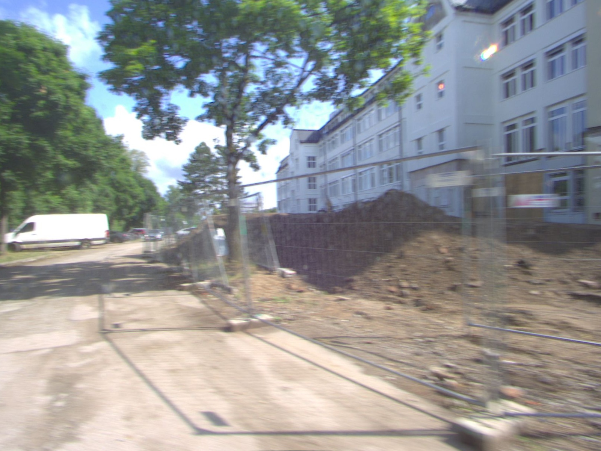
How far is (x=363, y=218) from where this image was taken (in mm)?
9774

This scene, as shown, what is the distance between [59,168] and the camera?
1821 cm

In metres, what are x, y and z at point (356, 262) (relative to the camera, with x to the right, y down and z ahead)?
(1.28, 0.82, 8.45)

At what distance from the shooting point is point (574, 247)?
29.1 feet

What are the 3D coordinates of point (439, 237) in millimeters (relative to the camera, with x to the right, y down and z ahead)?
(3287, 281, 8775)

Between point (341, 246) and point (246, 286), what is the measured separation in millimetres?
2596

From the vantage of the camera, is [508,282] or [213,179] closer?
[508,282]

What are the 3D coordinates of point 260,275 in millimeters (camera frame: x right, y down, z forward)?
(-995, 1178, 8997)

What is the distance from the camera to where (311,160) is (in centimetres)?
7336

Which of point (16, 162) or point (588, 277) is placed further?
point (16, 162)

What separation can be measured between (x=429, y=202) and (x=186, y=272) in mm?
27000

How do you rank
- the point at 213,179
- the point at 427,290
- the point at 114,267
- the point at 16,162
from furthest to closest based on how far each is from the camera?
the point at 213,179
the point at 16,162
the point at 114,267
the point at 427,290

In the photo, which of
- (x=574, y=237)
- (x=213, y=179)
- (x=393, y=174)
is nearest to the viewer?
(x=574, y=237)

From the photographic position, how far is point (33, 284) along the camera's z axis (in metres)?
9.66

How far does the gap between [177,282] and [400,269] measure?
5.50 metres

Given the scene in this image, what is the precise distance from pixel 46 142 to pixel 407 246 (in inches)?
637

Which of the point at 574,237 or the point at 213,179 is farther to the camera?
the point at 213,179

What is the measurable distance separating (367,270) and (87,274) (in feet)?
29.2

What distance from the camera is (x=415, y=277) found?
24.6ft

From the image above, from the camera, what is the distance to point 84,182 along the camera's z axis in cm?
1962

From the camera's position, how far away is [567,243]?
8981mm

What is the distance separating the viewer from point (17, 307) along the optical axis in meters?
6.86

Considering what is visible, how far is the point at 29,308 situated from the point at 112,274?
4767mm
